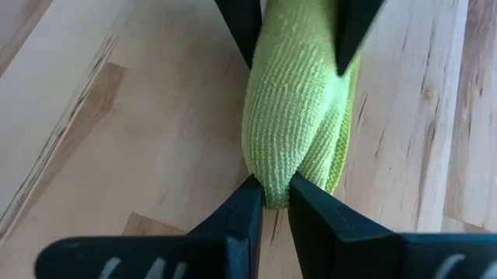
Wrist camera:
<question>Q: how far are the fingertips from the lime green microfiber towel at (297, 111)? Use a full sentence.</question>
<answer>The gap from the gripper tips to the lime green microfiber towel at (297, 111) is around 3.5 cm.</answer>
